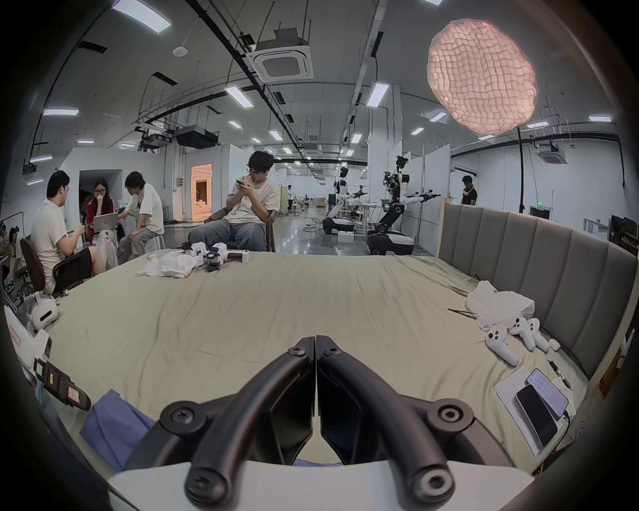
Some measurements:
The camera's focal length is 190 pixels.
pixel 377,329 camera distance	0.45 m.
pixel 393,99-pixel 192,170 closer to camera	Pixel 393,99.
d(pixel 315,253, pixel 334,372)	2.83 m.
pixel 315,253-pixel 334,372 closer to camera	Pixel 334,372.
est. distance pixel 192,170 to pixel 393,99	7.80 m.
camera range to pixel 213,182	6.15 m.
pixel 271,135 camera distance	6.53 m.
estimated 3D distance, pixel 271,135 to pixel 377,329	8.17 m.
